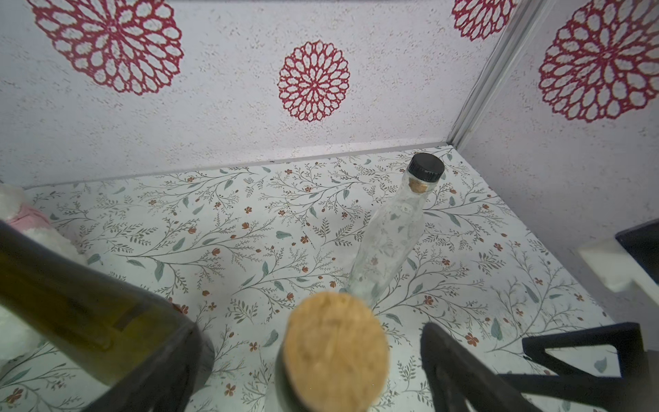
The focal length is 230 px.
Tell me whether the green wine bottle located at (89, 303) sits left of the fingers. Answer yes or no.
Yes

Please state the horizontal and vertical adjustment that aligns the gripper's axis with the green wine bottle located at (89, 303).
15.3 centimetres left, 4.0 centimetres down

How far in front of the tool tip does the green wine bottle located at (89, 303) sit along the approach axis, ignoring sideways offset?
4.9 centimetres

